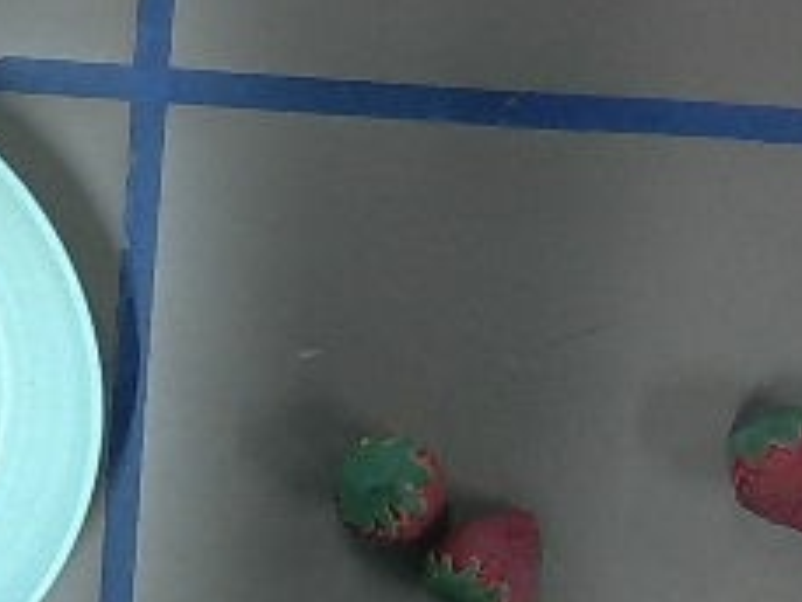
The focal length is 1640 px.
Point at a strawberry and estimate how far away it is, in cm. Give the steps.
Position in the image: (786, 460)
Endpoints: (789, 407), (789, 526)
Size in the image = 526 - 407 = 119 px
Physical size ≈ 3.2 cm
Distance from the camera = focal length × physical size / size in the image = 1640 × 3.2 / 119 = 44.1 cm
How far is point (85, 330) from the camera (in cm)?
44.0
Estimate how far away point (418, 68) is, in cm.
44.7
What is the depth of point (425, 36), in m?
0.445
